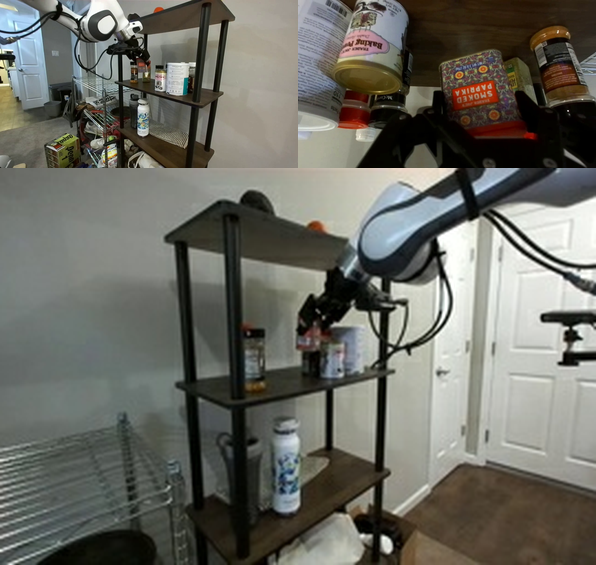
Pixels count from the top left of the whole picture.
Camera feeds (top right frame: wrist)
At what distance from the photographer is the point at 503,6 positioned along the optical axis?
0.217 meters

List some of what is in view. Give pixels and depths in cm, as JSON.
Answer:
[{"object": "baking powder can", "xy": [373, 47], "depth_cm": 16.8}, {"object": "lid", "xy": [499, 129], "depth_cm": 12.4}, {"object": "brown-lidded spice jar", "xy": [557, 61], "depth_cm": 22.6}]

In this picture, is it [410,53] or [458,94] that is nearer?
[458,94]

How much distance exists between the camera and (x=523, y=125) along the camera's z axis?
0.409ft

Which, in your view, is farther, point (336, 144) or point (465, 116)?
point (336, 144)

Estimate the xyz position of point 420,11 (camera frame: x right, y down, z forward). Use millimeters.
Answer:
(-35, -95, 223)

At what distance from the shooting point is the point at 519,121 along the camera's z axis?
0.410 feet

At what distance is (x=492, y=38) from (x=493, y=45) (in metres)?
0.016

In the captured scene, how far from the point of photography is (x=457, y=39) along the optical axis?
27.3 centimetres

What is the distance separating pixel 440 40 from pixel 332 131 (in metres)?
0.441

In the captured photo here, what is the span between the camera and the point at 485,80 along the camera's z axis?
14.5 centimetres

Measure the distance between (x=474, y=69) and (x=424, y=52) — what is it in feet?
0.557

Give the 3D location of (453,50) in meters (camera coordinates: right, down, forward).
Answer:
(0.011, -0.060, 0.300)

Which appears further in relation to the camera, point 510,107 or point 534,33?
point 534,33

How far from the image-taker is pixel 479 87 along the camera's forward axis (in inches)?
5.65

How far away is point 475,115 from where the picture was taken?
0.433 ft

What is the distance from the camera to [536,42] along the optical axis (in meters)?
0.258

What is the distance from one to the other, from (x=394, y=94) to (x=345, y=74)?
0.085m
